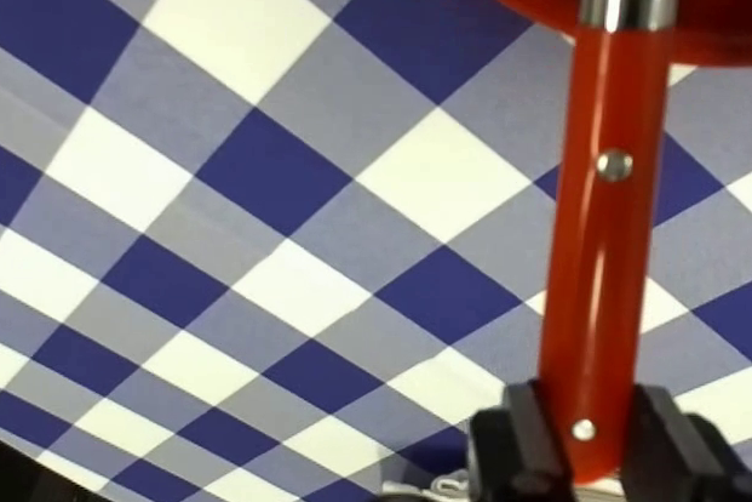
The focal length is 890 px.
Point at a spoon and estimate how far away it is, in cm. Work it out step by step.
Pixel: (609, 238)
Endpoints: (560, 189), (654, 200)
Span in the image = sqrt((654 - 560)^2 + (200 - 189)^2) = 95 px
True span ≈ 1.6 cm
Distance = focal length * true span / span in the image = 890 * 1.6 / 95 = 15.0 cm
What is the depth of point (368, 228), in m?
0.312
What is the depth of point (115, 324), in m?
0.387
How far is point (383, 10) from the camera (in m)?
0.244
